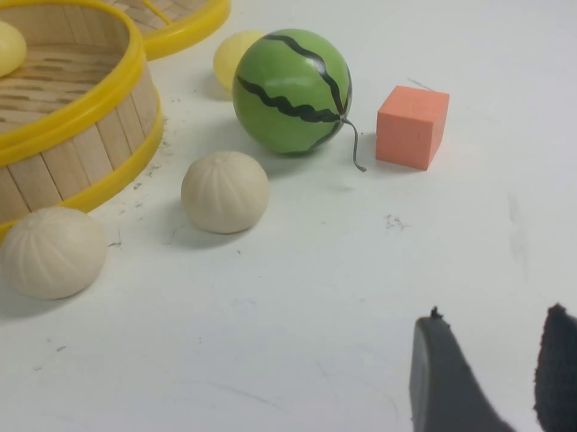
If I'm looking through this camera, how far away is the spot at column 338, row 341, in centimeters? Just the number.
25.5
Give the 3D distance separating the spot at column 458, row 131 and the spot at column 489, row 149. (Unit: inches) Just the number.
1.1
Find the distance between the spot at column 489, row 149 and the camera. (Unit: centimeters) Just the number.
35.4
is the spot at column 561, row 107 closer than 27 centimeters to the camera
No
